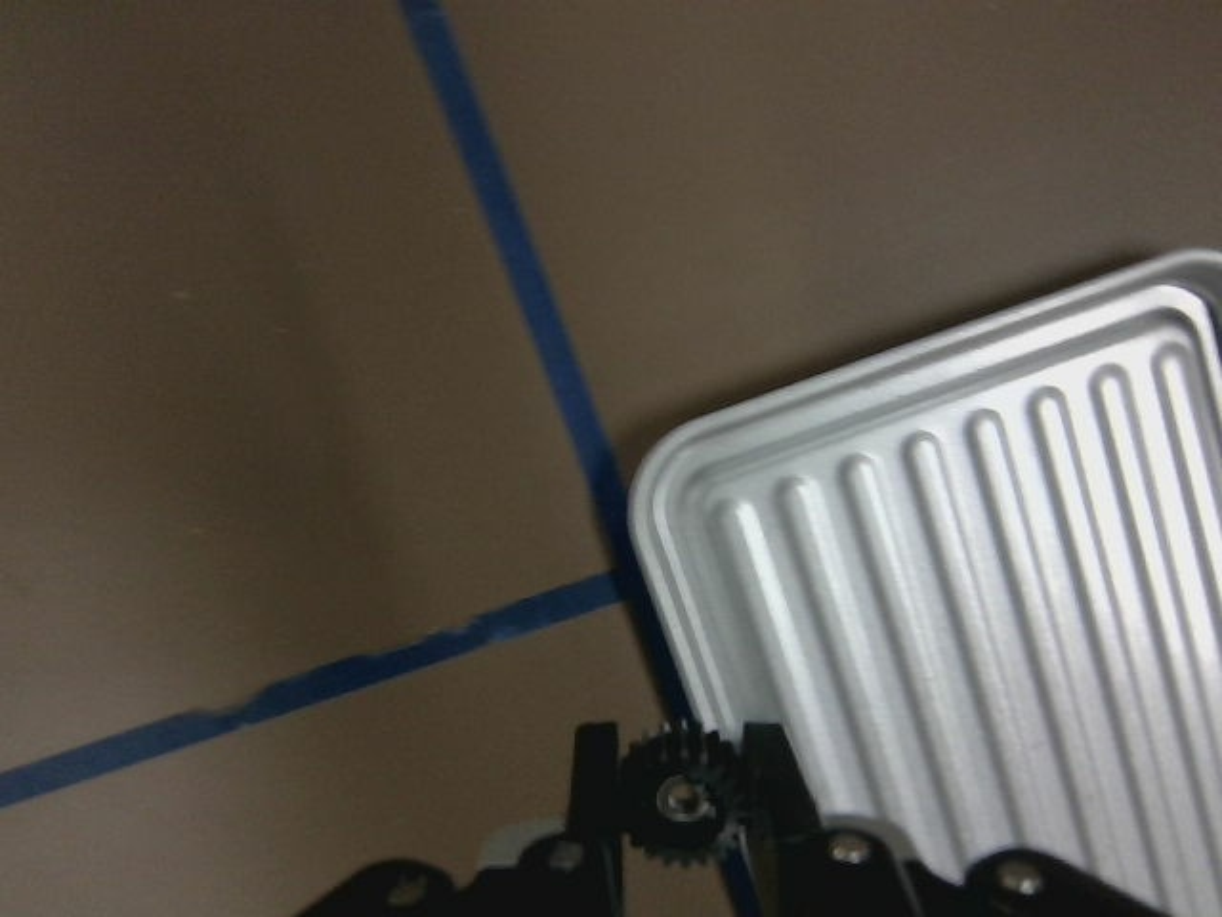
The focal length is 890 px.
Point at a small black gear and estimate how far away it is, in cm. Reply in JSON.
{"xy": [680, 782], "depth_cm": 13.8}
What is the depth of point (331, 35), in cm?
23.5
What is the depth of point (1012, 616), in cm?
26.9
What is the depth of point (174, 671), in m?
0.253
